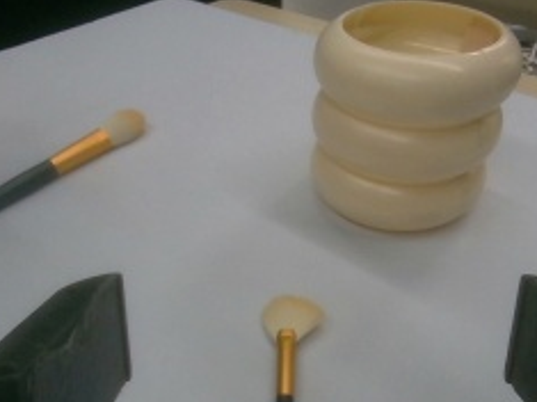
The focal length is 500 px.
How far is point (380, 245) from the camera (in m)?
0.280
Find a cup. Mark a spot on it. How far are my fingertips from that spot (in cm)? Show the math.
Where the fingertips would meet: pixel (310, 293), depth: about 11.2 cm
Cup: pixel (414, 110), depth: about 22.9 cm
Forward = object depth - fingertip depth = 22.9 - 11.2 = 11.7 cm
Right of the fingertips: about 5.7 cm
Down from the fingertips: about -7.8 cm
Total distance = sqrt(forward^2 + right^2 + down^2) = sqrt(11.7^2 + 5.7^2 + (-7.8)^2) = 15.2 cm
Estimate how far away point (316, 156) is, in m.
0.294
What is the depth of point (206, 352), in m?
0.229
